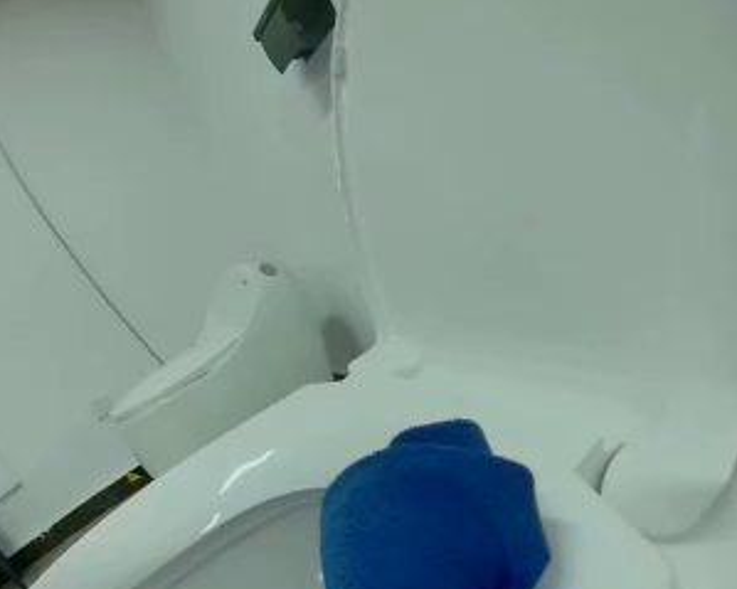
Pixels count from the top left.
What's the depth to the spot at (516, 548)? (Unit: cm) roughly 8.0 cm
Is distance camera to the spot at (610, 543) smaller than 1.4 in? no
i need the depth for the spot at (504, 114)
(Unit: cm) roughly 22.7 cm
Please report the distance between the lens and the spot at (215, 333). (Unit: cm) roughly 109.8 cm
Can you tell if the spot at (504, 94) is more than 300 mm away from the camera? no
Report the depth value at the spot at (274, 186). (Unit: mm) roughly 1281 mm
